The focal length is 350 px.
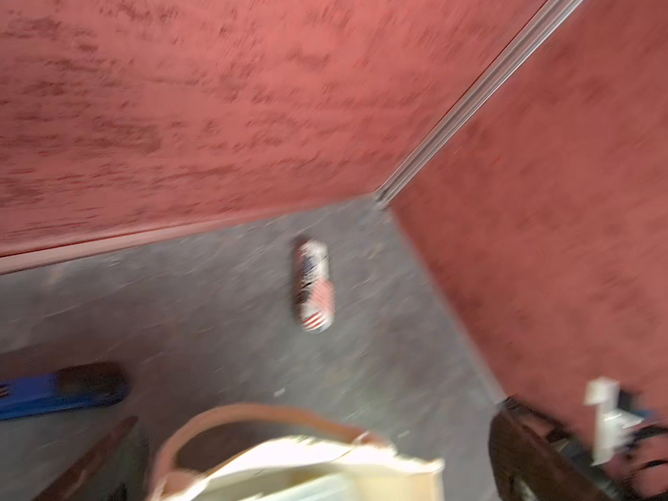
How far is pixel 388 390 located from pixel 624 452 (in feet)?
1.048

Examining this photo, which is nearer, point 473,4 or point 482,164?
point 473,4

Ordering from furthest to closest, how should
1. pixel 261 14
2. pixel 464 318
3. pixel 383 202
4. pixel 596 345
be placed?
pixel 383 202 > pixel 464 318 > pixel 596 345 > pixel 261 14

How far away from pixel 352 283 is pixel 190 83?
467 mm

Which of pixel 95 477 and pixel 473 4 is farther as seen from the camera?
pixel 473 4

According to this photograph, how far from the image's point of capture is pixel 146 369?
459 millimetres

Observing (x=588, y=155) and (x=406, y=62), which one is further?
(x=588, y=155)

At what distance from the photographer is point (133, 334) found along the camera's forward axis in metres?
0.469

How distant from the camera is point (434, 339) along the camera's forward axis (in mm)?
762

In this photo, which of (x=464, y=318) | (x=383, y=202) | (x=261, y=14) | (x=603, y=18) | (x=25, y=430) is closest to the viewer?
(x=261, y=14)

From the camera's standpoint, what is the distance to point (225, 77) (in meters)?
0.373

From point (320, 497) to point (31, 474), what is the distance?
304 millimetres

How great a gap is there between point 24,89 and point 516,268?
32.82 inches

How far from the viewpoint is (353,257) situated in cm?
75.1

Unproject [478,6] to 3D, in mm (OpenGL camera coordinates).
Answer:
(207, 328, -494)

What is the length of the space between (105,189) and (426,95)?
1.790 ft

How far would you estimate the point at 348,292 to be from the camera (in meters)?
0.699

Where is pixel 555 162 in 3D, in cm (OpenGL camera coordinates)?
(41.9, 15.8, -67.4)

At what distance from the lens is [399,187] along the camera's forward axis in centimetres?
91.6

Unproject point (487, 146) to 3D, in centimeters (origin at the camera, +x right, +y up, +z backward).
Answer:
(33.0, 21.1, -75.7)

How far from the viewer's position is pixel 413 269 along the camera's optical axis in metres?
0.836

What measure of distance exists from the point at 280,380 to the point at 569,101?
680mm

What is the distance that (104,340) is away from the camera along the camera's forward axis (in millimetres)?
449
